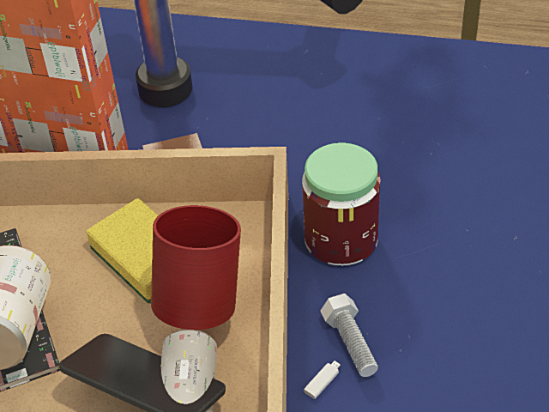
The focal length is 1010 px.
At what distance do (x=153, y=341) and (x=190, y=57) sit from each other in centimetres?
46.6

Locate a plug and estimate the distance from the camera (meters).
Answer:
(322, 379), 0.985 meters

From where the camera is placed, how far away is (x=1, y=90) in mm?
1117

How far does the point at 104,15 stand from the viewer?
1429 mm

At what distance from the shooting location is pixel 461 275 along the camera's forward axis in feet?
3.524

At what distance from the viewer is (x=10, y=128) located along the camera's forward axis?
115.9cm

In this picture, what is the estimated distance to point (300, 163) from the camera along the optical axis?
3.948 feet

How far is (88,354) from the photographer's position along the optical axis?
0.973 metres

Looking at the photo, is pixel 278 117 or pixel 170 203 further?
pixel 278 117

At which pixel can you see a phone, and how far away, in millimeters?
(131, 375), 948 millimeters

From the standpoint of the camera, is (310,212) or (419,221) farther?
(419,221)

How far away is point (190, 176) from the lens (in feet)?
3.718

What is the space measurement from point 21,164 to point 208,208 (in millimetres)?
254

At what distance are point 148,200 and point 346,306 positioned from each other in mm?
283

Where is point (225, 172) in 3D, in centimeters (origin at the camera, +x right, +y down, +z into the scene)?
(-5.5, -3.8, 112.7)

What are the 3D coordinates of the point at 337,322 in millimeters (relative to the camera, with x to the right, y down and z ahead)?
(63, 117, 1017)

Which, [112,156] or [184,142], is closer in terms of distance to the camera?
[112,156]

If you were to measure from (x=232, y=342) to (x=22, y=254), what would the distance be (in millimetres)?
229

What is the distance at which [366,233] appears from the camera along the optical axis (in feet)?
3.476
